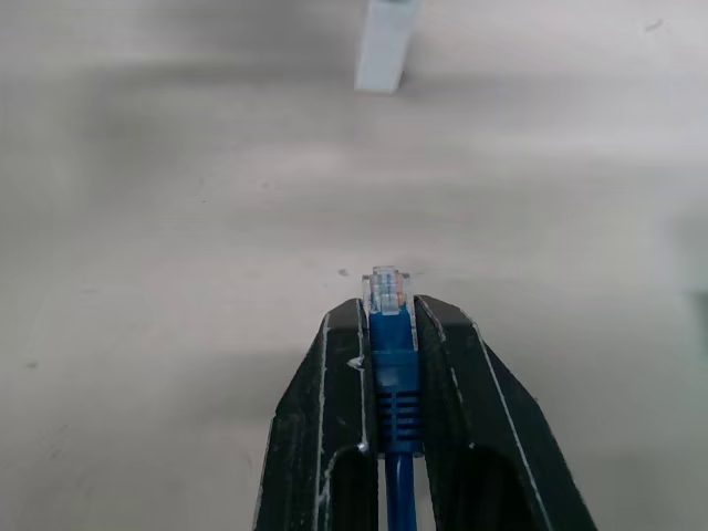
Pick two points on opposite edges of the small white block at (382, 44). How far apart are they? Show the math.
Real size ≈ 1.7 cm
Opposite edges: (360, 41), (408, 49)
Apparent size = √((408 - 360)² + (49 - 41)²) = 49 px
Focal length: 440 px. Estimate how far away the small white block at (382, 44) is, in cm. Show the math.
Distance = focal length × real size / apparent size = 440 × 1.7 / 49 = 15.3 cm
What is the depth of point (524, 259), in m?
0.135
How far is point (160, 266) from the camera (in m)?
0.120
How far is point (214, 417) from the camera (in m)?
0.100
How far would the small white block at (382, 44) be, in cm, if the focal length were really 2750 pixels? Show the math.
Distance = focal length × real size / apparent size = 2750 × 1.7 / 49 = 95.4 cm
